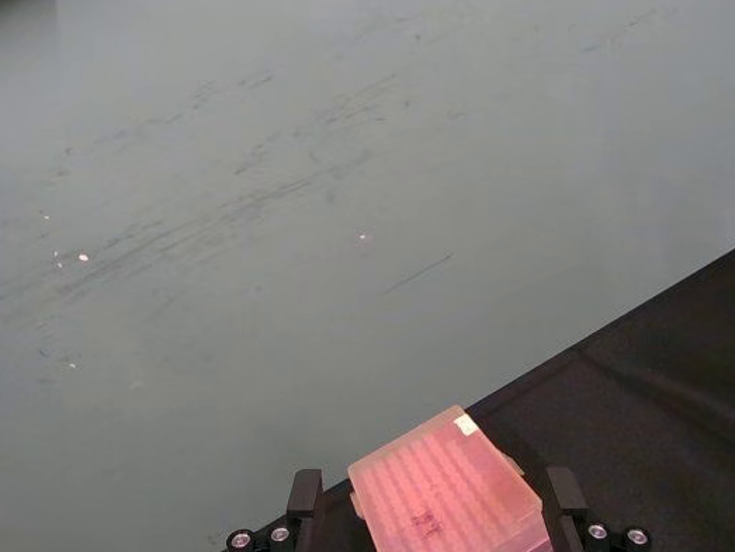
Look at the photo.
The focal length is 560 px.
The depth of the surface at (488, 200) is 0.770 metres.
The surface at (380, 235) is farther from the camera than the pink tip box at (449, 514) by 0.474 metres.
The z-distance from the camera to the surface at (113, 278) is 0.663 metres.
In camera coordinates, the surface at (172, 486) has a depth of 0.739 metres.
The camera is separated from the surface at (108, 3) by 0.601 metres.
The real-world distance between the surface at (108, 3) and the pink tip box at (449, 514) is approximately 0.613 metres.
